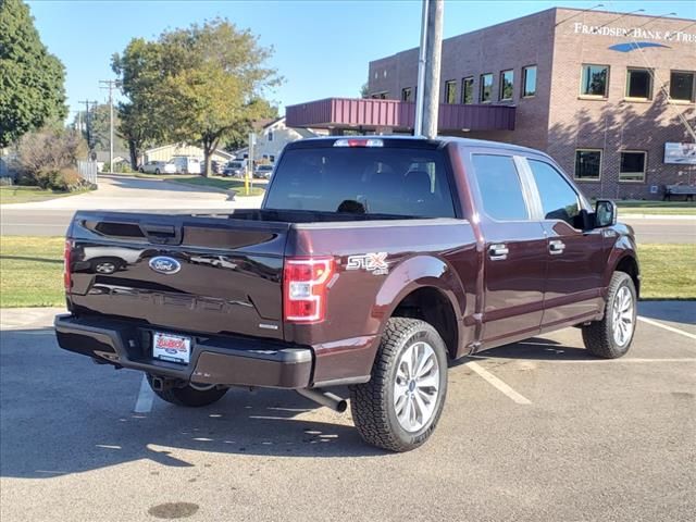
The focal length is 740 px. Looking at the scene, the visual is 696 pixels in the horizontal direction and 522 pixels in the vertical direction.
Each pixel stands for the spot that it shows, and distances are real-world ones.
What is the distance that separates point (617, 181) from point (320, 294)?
36.4 m

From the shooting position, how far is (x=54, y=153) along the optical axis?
4441 cm

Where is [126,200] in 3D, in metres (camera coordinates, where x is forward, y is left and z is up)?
(36.97, 11.07, 3.02)

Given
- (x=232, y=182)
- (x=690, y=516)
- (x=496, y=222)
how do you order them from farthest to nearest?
(x=232, y=182) > (x=496, y=222) > (x=690, y=516)

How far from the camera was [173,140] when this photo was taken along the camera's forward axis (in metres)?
60.8

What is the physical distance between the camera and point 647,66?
120 ft

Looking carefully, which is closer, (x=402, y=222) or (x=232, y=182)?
(x=402, y=222)

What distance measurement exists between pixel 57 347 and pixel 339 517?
15.2 ft

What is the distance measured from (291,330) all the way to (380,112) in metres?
34.0

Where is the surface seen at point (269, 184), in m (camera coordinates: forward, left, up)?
(6.21, 0.66, 0.64)

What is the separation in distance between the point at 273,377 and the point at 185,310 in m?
0.73

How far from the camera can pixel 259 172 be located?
6944 centimetres

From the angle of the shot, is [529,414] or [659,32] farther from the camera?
[659,32]

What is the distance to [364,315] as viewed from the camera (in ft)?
13.9

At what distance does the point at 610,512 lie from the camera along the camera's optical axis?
3.89 m

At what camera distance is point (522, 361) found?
23.3ft

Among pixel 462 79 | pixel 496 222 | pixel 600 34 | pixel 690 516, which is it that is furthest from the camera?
pixel 462 79

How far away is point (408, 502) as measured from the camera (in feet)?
13.1

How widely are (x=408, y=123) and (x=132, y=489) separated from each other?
114 ft

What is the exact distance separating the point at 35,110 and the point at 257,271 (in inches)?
2122

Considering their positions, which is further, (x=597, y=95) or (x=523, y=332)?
(x=597, y=95)

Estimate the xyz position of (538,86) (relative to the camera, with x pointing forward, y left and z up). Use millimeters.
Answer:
(36562, -9438, 8631)

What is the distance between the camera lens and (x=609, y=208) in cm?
655
